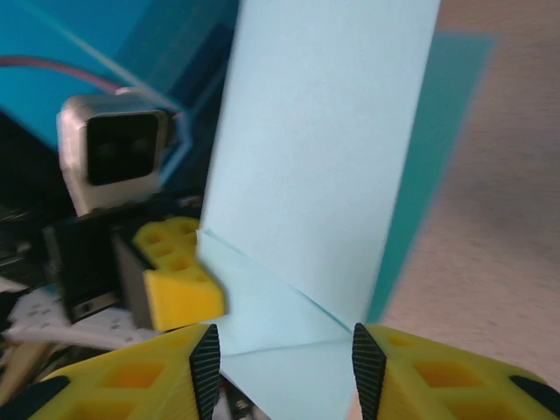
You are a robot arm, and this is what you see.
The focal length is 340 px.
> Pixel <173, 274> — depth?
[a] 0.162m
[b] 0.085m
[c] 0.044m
a
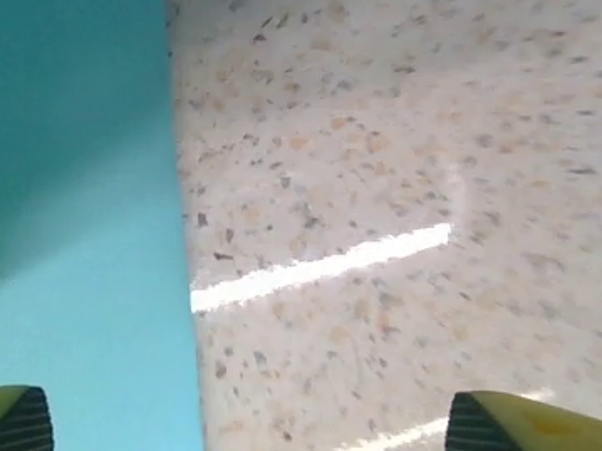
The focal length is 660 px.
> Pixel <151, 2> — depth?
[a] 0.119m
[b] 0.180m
a
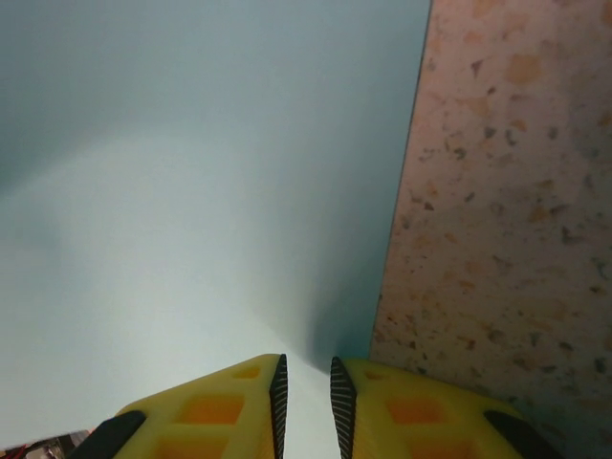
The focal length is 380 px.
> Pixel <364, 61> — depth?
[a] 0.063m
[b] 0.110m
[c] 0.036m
a
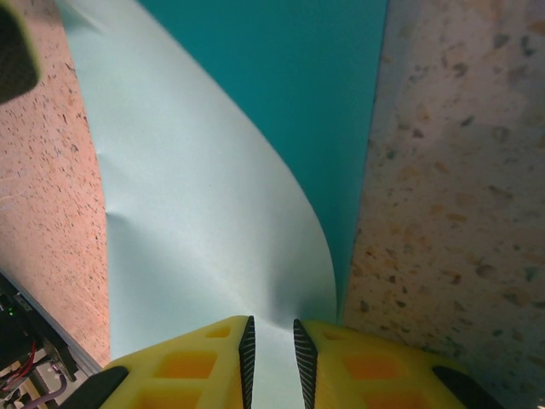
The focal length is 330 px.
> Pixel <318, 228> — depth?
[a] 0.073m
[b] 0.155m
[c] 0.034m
a
